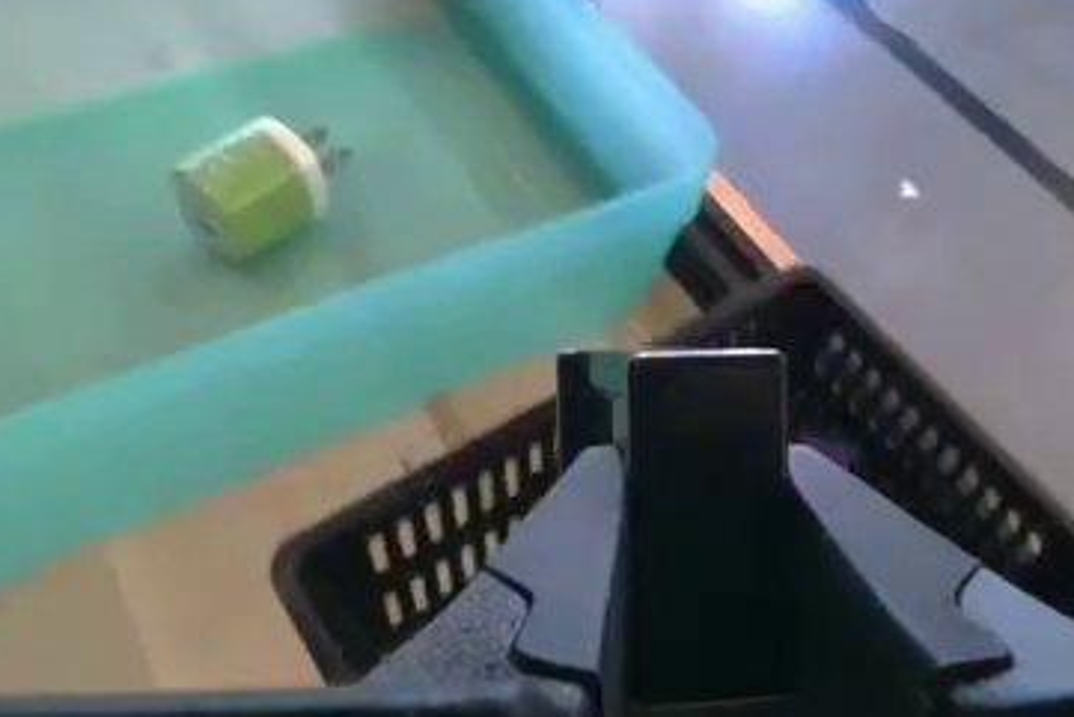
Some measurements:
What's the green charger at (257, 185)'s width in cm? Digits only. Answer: 3.6
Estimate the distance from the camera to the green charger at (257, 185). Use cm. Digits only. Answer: 28.4
